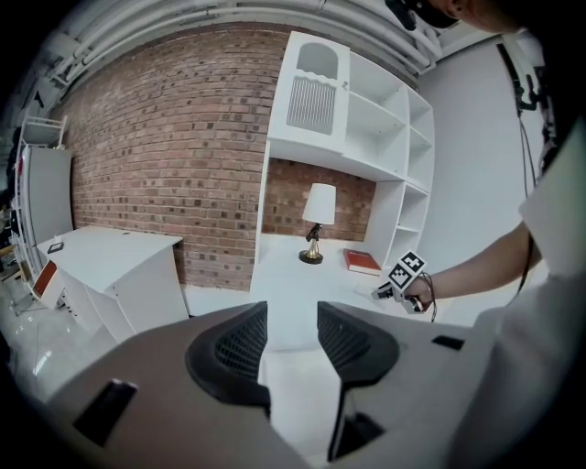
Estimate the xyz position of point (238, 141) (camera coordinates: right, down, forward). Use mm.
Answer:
(-323, -545, 695)

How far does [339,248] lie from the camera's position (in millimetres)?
911

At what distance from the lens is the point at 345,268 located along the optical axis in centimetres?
68.4

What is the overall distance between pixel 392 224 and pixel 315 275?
1.742 feet

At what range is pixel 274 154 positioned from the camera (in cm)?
64.1

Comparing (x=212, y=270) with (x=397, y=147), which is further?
(x=212, y=270)

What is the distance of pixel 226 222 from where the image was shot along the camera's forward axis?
81.7 cm

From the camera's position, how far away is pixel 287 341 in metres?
0.274

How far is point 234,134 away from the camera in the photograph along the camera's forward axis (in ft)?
2.226

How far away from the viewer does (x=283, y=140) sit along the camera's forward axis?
18.00 inches

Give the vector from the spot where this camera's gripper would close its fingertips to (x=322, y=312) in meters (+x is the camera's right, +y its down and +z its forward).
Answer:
(0.013, 0.004, -0.017)

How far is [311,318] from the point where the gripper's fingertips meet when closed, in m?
0.309

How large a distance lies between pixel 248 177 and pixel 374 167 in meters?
0.677

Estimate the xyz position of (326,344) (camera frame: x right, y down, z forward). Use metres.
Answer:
(0.024, 0.081, 0.084)

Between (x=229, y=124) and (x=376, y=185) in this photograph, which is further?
(x=376, y=185)

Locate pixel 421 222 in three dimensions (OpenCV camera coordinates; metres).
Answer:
(0.846, -0.080, 0.724)

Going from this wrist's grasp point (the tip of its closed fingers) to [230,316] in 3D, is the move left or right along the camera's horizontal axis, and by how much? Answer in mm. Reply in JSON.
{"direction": "left", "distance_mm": 44}

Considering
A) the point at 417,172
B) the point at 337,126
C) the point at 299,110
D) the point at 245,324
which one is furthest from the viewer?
the point at 417,172

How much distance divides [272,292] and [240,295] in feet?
2.225

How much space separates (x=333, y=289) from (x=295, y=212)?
52.9 cm

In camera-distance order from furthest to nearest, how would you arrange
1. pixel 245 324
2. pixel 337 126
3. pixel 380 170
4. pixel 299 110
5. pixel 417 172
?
1. pixel 417 172
2. pixel 380 170
3. pixel 337 126
4. pixel 299 110
5. pixel 245 324

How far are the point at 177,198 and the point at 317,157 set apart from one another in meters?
0.869

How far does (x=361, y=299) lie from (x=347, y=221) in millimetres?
610

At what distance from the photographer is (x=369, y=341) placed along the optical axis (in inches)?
1.97

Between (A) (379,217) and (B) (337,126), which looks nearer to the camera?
(B) (337,126)

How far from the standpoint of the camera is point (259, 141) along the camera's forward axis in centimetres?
71.6

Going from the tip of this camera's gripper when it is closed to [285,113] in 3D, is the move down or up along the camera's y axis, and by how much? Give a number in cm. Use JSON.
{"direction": "up", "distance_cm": 50.6}
